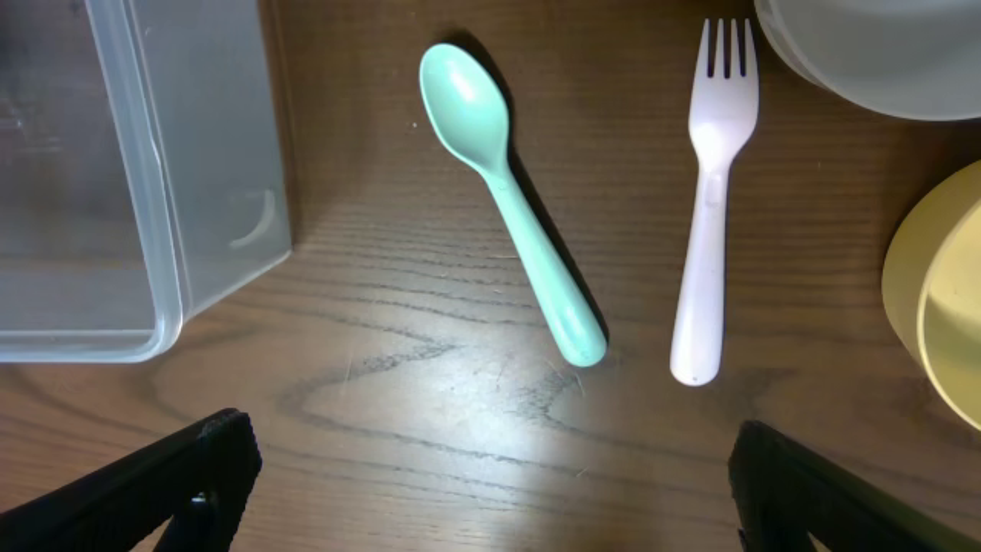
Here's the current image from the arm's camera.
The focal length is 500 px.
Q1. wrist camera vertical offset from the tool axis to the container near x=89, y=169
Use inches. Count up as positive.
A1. 0.5

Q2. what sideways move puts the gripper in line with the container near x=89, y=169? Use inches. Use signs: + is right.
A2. -8.3

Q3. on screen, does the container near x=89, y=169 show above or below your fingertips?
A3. above

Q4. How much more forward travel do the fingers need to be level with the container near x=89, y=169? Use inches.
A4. 7.3

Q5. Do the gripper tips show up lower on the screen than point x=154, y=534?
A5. no

